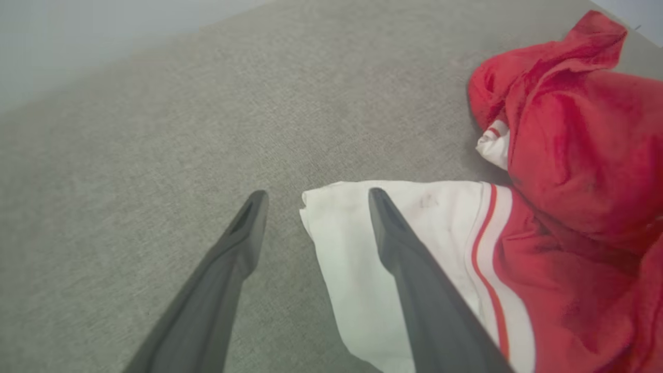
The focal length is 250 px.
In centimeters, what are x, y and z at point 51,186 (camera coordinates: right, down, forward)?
(-19.7, 0.6, 16.9)

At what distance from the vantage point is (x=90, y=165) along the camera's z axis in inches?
6.97

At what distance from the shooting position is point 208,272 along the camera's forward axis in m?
0.066

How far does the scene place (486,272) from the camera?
0.144 m

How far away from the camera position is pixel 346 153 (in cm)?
18.5

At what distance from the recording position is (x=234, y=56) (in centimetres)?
23.5

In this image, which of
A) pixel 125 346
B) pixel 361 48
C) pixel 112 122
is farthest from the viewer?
pixel 361 48

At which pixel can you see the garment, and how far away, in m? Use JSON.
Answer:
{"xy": [569, 155], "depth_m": 0.139}

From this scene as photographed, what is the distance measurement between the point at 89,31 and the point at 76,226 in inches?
13.42

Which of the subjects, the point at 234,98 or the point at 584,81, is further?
the point at 234,98

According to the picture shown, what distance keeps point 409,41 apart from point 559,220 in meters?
0.199

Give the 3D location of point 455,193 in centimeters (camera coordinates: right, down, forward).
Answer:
(7.9, 1.0, 15.9)

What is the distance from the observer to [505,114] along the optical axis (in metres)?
0.174

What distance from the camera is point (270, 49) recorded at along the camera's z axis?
0.785ft

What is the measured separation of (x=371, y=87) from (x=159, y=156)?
0.570 ft

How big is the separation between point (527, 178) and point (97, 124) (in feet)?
1.031

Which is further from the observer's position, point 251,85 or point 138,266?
point 251,85

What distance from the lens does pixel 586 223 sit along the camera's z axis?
0.420 ft
